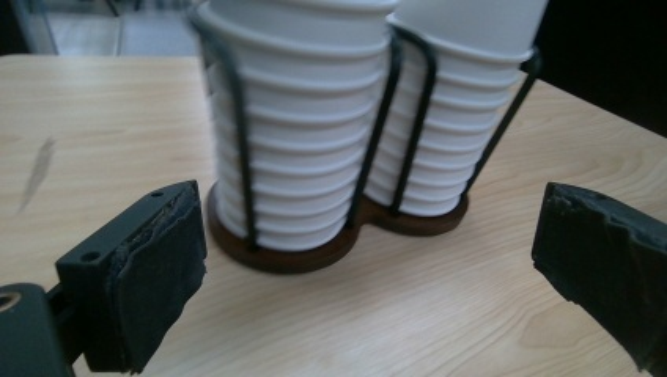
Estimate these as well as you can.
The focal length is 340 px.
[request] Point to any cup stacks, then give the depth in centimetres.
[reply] (299, 157), 16.6 cm
